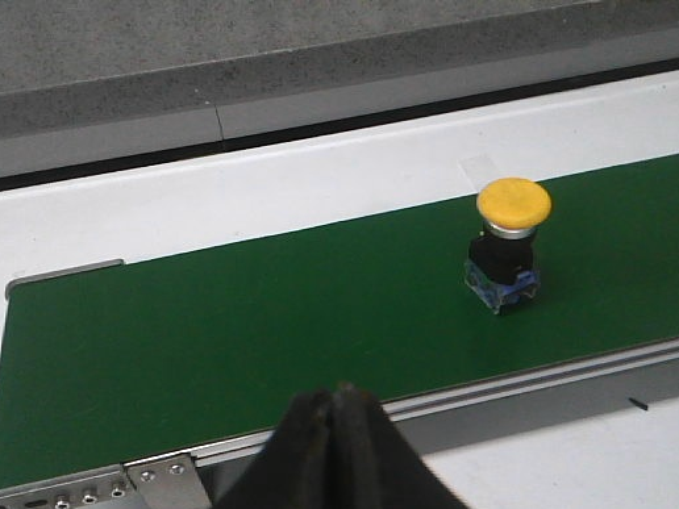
Q: Determine the physical width of the yellow button.
A: 0.037 m
Q: What distance is the yellow button from the camera at?
A: 0.335 m
